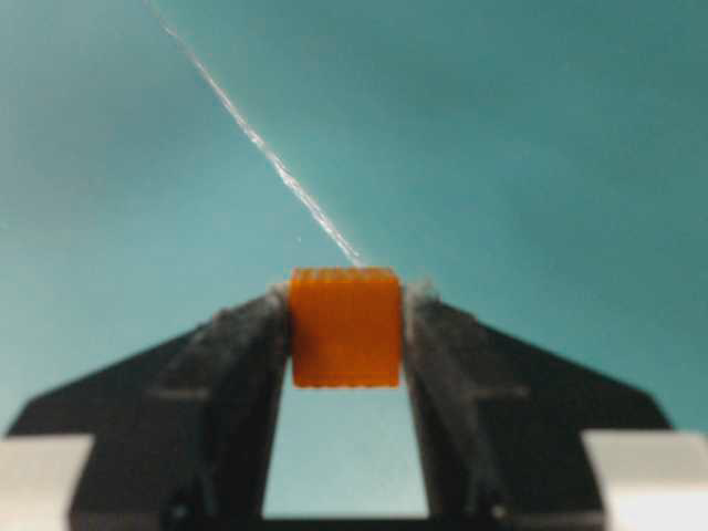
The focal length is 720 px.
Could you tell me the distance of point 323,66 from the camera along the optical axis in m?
0.369

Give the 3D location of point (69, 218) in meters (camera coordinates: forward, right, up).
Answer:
(0.354, -0.138, 0.028)

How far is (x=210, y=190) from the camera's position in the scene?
0.361 metres

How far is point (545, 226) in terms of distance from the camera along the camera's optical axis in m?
0.366

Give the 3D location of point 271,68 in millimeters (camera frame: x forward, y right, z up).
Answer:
(368, -40, 106)

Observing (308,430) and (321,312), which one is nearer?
(321,312)

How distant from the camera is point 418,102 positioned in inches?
14.56

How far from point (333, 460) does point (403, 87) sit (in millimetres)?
191

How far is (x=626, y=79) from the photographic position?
0.378 metres

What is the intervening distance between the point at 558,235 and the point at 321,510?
181mm

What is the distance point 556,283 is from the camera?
0.363 m

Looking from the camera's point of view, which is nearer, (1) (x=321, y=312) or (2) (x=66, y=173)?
(1) (x=321, y=312)

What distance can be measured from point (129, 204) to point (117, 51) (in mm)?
79

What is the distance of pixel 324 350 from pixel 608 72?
0.960ft

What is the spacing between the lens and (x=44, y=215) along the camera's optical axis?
1.158 feet

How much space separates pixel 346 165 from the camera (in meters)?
0.365

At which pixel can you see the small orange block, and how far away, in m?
(343, 328), 0.151 m
